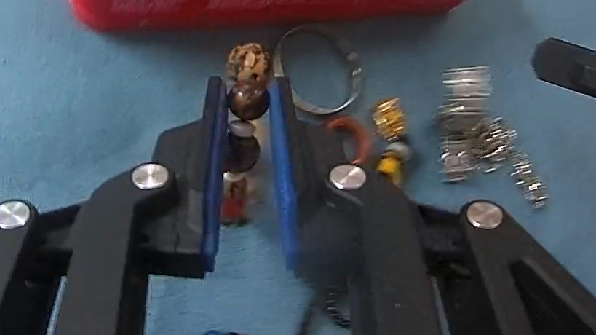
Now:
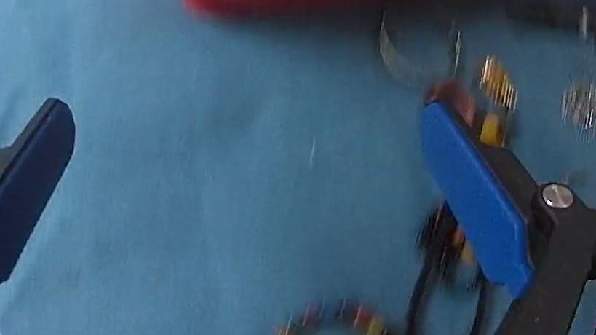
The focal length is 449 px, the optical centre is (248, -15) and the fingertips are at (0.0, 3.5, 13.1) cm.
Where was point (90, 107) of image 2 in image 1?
out of view
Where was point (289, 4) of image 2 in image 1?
[183, 19]
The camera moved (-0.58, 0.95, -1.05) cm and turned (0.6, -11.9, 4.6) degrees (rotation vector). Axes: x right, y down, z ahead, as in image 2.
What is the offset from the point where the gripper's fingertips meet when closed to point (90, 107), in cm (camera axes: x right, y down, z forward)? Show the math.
Same point in image 1: out of view, so can't triangulate
Depth: about 18.8 cm
Right of the camera: about -7.1 cm
Down from the camera: about 5.5 cm
Offset = (right, down, depth) - fingertips = (-7.1, 5.5, 18.8) - (0.0, 3.5, 13.1) = (-7.1, 2.0, 5.7) cm
Between the fingers? no
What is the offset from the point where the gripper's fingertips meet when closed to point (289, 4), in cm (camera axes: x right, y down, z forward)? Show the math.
Same point in image 1: (183, 19)
Lens distortion: small
Corrected for the turn = (183, 19) rotated by (-0.6, 11.9, -4.6) degrees = (280, 25)
Shift in y = 25 - 4 = 21 px
Pixels from centre = 25 - (-15) = 40 px
Depth = (focal length * move down - pixels from centre * move ahead) / shift = (449 * 0.95 - 40 * (-1.05)) / 21 = (426.55 - (-42)) / 21 = 468.55 / 21 = 22.3 cm
Right of the camera = (x - centre x) * depth / focal length = (289 - 248) * 22.3 / 449 = 2.0 cm
Down from the camera = (y - centre y) * depth / focal length = (4 - (-15)) * 22.3 / 449 = 0.9 cm
Offset = (right, down, depth) - fingertips = (2.0, 0.9, 22.3) - (0.0, 3.5, 13.1) = (2.0, -2.6, 9.2) cm
Between the fingers? no
